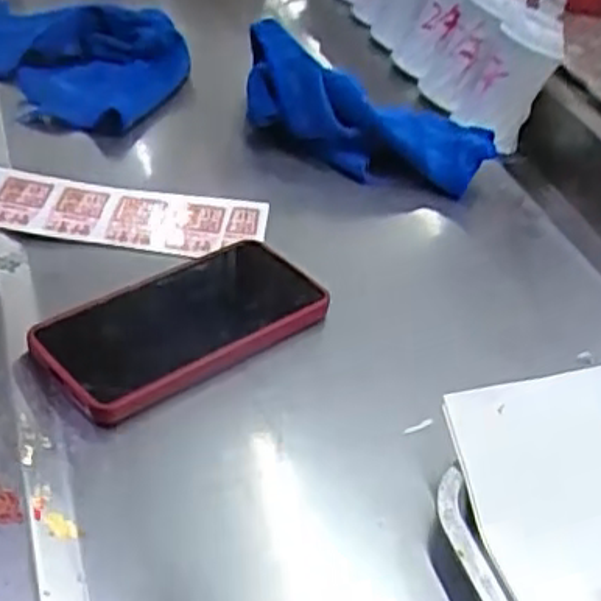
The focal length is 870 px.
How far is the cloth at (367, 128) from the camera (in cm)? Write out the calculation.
Endpoints: (250, 26), (497, 155)
Physical size ≈ 21.5 cm
Size in pixels = √((497 − 250)² + (155 − 26)²) = 279 px
Depth = focal length × physical size / size in pixels = 870 × 21.5 / 279 = 67.0 cm
